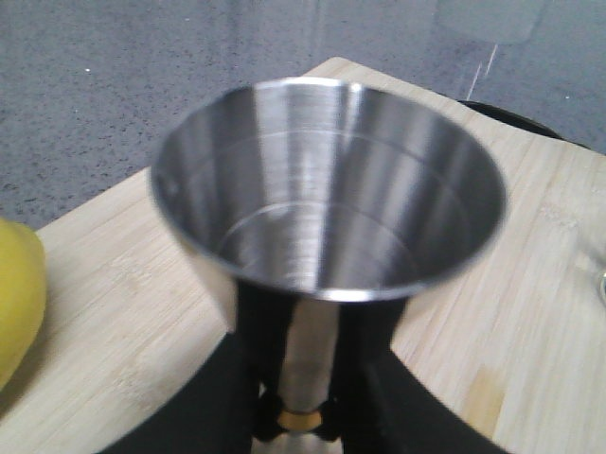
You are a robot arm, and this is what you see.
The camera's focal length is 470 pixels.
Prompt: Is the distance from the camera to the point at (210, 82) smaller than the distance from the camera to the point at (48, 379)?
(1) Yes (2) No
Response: 2

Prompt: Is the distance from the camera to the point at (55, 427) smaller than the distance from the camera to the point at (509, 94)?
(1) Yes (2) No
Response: 1

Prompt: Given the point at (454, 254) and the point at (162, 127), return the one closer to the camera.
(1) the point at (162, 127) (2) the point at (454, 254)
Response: 2

